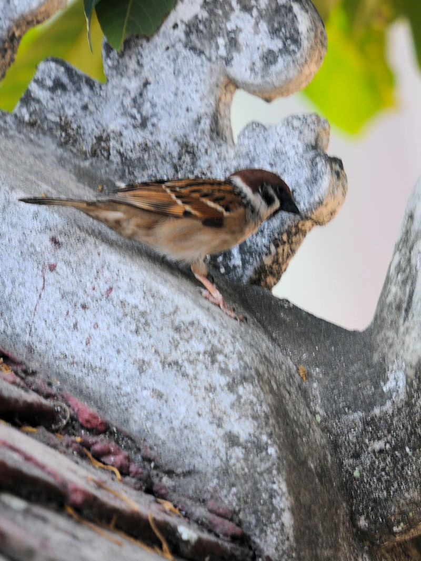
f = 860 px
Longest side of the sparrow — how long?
close to 5.2 inches

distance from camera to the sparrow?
Somewhere near 16.3 inches.

